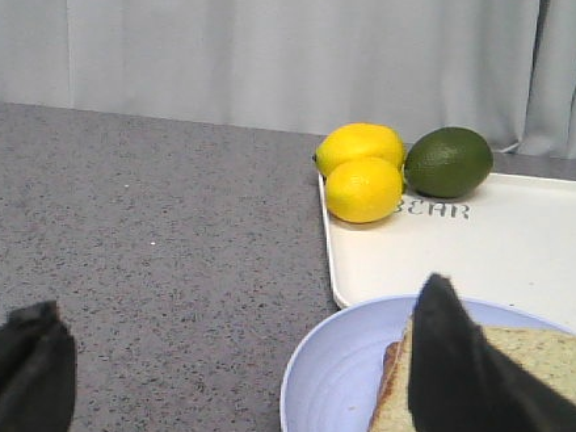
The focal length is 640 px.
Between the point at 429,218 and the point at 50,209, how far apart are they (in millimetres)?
338

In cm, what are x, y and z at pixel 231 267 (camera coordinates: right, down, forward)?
(-4.3, 3.9, 49.1)

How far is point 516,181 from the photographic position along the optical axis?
0.687 m

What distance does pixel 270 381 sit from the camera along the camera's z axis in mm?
389

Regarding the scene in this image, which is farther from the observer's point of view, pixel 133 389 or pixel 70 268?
pixel 70 268

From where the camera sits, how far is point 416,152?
62.0cm

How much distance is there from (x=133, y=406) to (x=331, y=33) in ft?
1.594

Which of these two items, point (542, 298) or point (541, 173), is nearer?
point (542, 298)

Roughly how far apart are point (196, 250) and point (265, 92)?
0.292m

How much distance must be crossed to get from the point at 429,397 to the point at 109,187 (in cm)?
51.7

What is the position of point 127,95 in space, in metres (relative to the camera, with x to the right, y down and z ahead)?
(-0.185, -0.139, 0.733)

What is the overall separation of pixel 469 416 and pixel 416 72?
68.0 cm

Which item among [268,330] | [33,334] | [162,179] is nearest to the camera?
[33,334]

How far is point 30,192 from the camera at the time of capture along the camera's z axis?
55.7 cm

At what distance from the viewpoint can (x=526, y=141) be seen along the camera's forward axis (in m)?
0.774

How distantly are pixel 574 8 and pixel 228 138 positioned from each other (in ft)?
1.274

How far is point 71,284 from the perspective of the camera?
1.472 feet

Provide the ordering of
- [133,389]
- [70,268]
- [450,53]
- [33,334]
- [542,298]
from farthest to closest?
[450,53] > [542,298] > [70,268] > [133,389] > [33,334]

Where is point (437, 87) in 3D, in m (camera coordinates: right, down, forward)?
(0.170, -0.147, 0.744)

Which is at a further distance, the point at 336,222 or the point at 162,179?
the point at 162,179

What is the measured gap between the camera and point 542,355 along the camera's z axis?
0.339 m

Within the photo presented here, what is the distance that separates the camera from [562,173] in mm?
747

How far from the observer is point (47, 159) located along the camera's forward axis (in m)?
0.618
